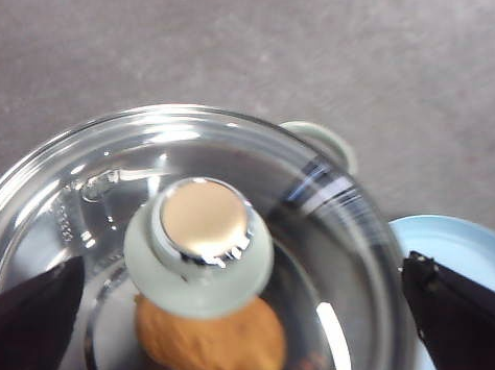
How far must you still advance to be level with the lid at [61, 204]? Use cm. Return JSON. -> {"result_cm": 14.5}
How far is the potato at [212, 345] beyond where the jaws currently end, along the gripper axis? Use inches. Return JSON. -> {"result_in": 3.9}
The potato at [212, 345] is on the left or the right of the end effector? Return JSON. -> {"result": "left"}
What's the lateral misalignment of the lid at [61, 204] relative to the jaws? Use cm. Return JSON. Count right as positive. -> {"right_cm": -11.0}
